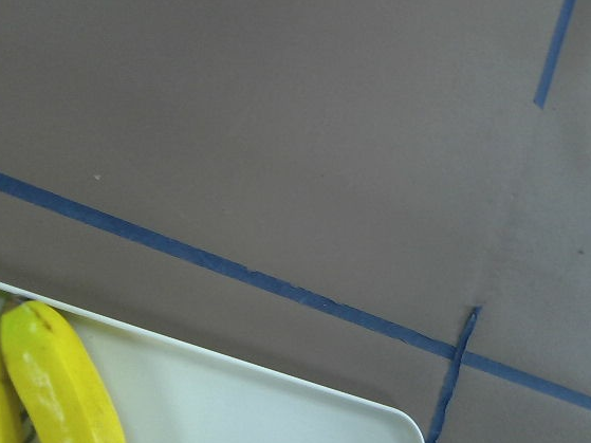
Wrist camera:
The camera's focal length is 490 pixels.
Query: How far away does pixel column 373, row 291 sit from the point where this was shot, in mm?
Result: 340 mm
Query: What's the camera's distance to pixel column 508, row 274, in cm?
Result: 36.8 cm
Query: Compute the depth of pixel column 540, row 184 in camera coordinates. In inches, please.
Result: 15.0 in
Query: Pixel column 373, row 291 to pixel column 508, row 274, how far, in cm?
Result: 11.0 cm
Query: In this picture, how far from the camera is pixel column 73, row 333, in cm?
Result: 27.9 cm
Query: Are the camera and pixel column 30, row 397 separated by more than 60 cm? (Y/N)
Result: N
